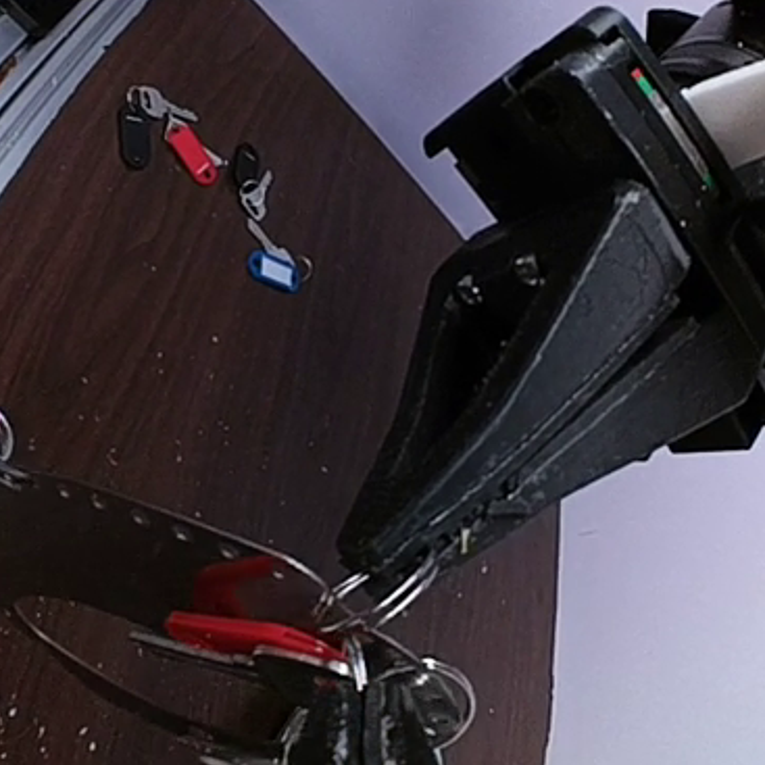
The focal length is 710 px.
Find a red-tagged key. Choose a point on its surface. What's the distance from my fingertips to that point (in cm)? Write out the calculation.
Where the fingertips would meet: at (364, 714), depth ≈ 9.2 cm
Red-tagged key: at (180, 136), depth ≈ 46.8 cm
Forward = object depth − fingertip depth = 46.8 − 9.2 = 37.6 cm
Right of the fingertips ≈ -12.1 cm
Down from the fingertips ≈ -19.1 cm
Distance = √(forward² + right² + down²) = √(37.6² + (-12.1)² + (-19.1)²) = 43.9 cm
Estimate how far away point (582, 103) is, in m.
0.114
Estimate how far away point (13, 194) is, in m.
0.357
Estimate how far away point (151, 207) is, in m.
0.437
